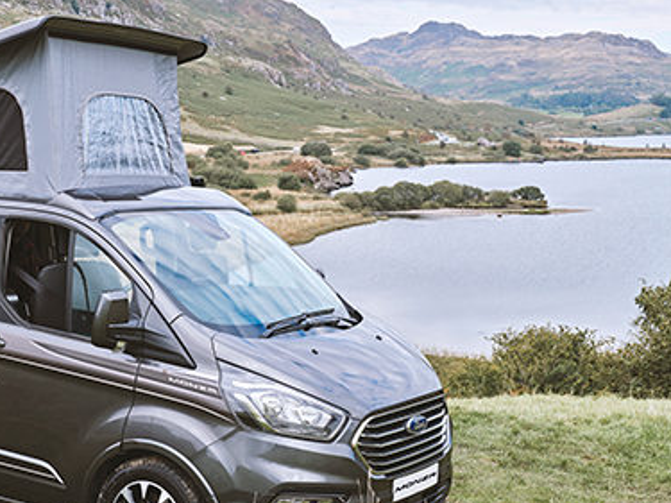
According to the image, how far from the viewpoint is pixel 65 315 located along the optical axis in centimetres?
571

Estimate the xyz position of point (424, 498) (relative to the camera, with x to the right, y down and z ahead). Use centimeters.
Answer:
(55, 155, 581)

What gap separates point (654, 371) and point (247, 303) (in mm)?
16903

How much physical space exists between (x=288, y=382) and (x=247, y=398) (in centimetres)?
26

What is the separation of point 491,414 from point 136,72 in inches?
235

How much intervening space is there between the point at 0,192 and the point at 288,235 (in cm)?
5794

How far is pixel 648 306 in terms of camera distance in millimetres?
23141

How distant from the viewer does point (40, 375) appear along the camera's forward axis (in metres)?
5.60

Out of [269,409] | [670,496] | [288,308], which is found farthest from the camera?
[670,496]

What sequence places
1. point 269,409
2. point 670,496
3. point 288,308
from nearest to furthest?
point 269,409
point 288,308
point 670,496

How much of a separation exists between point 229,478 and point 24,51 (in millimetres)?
3757

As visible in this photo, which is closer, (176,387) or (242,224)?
(176,387)

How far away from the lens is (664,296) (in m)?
22.6

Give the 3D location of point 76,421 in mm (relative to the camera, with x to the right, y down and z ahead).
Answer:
(-1603, 1052, 5489)

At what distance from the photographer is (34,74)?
6.70 metres

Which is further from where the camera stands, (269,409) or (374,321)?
(374,321)

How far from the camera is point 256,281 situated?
6319 mm

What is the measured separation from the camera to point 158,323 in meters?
5.46

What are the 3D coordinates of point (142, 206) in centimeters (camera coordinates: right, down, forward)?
(-135, -31, 622)

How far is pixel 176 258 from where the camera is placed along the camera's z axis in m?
6.01

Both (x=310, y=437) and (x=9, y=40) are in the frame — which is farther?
(x=9, y=40)

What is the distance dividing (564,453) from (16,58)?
6.58 metres

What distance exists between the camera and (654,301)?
23038 mm
